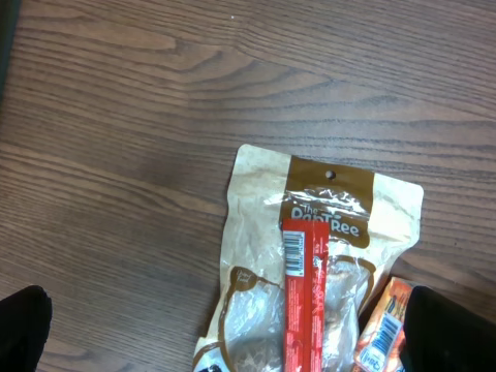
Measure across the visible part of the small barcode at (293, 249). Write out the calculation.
Physical size ≈ 3.2 cm
Opposite edges: (293, 231), (293, 275)
Size in the image = 275 − 231 = 44 px
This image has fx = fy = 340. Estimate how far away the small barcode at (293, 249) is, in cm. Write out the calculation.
Distance from the camera = focal length × physical size / size in the image = 340 × 3.2 / 44 = 24.7 cm
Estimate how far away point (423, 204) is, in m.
0.274
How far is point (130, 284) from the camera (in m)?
0.295
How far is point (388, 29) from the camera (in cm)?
26.8
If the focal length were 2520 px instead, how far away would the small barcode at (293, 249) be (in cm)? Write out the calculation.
Distance from the camera = focal length × physical size / size in the image = 2520 × 3.2 / 44 = 183.3 cm
